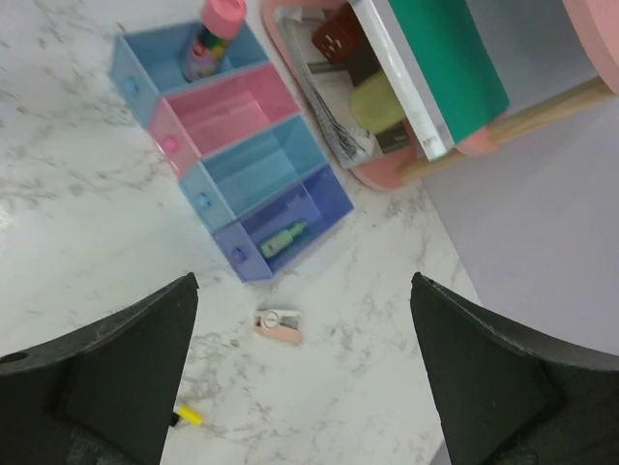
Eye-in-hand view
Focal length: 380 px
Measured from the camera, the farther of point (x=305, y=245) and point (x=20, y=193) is point (x=305, y=245).
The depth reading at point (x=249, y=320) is 475 mm.
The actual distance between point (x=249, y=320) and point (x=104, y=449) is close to 398 mm.
